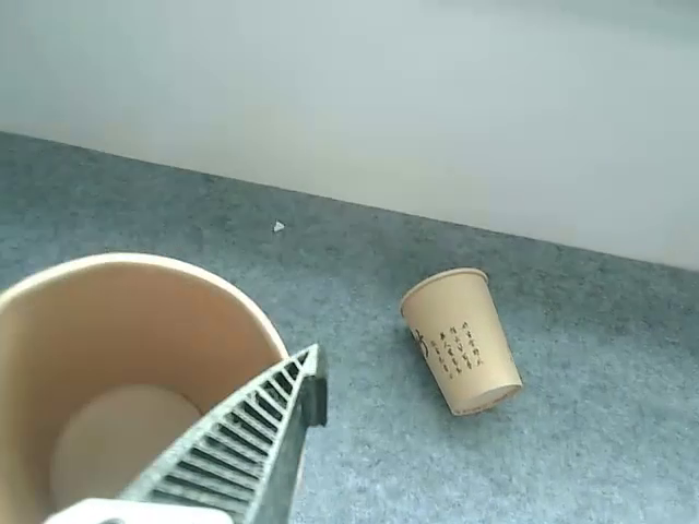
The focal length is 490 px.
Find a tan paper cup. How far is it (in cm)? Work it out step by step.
Pixel: (450, 313)
Endpoints: (426, 358), (500, 322)
Apparent size = sqrt((500 - 426)**2 + (358 - 322)**2) = 82 px
Real size ~ 6.0 cm
Distance = focal length * real size / apparent size = 490 * 6.0 / 82 = 35.9 cm
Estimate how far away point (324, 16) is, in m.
0.403
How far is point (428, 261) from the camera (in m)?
0.469
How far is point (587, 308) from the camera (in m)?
0.444
